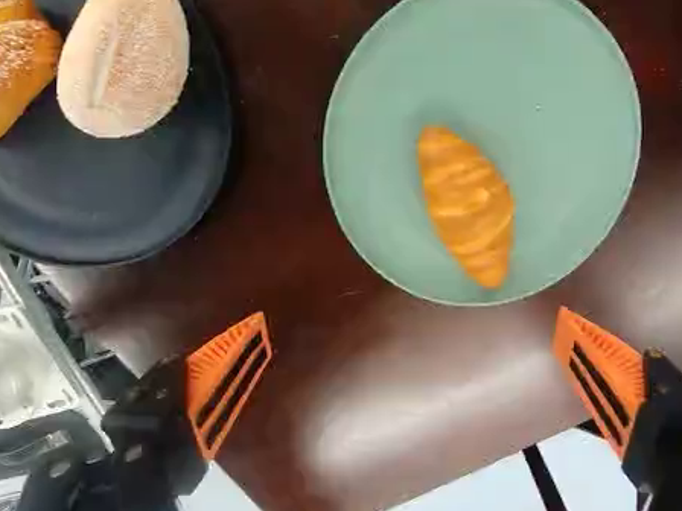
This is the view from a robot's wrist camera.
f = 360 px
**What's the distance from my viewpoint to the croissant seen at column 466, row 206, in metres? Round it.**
0.26 metres

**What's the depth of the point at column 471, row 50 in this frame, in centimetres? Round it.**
26 centimetres

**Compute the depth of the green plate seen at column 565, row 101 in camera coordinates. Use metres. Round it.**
0.26 metres

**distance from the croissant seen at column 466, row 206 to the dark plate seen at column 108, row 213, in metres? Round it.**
0.29 metres

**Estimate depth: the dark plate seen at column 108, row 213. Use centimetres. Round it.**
34 centimetres

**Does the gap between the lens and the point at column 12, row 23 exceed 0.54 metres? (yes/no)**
no

